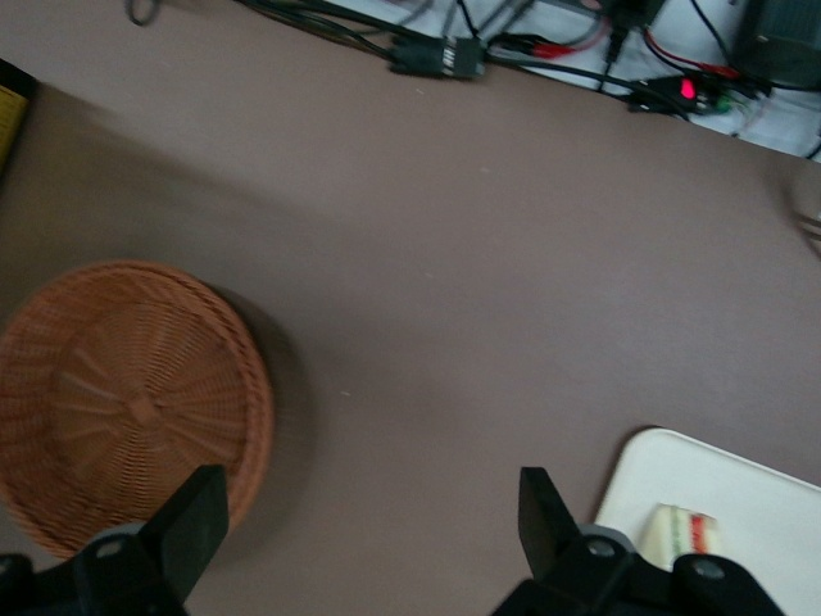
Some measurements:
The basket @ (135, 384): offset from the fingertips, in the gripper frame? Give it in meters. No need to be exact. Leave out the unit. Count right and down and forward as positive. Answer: [-0.27, 0.07, 0.33]
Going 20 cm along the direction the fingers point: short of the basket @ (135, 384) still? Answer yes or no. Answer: Yes.
